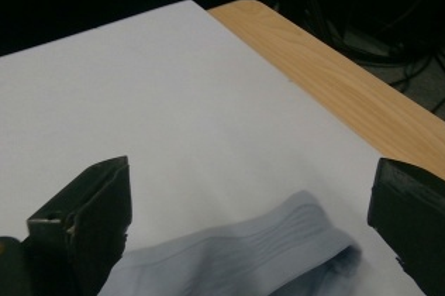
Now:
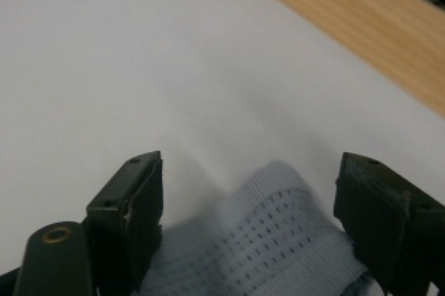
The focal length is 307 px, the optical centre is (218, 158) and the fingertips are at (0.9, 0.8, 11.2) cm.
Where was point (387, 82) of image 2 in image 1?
[378, 154]
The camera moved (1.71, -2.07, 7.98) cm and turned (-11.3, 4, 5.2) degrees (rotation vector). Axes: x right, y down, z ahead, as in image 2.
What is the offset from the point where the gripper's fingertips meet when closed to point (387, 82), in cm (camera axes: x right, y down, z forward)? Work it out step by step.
In image 1: (378, 154)
Lens distortion: small
With the camera's turn undone = (378, 154) rotated by (11.3, -4, -5.2) degrees = (352, 80)
Disparity in x = 352 - 387 = -35 px
Pixels from centre = 352 - 218 = 134 px
Depth = (focal length * move right - pixels from centre * move ahead) / disparity = (307 * 1.71 - 134 * 7.98) / (-35) = (524.97 - 1069.32) / (-35) = -544.35 / (-35) = 15.6 cm
Right of the camera = (x - centre x) * depth / focal length = (387 - 218) * 15.6 / 307 = 8.6 cm
Down from the camera = (y - centre y) * depth / focal length = (82 - 158) * 15.6 / 307 = -3.9 cm
From the fingertips = (right, down, depth) - fingertips = (8.6, -3.9, 15.6) - (0.9, 0.8, 11.2) = (7.7, -4.7, 4.4) cm
Would closing now pinch that exact spot? no
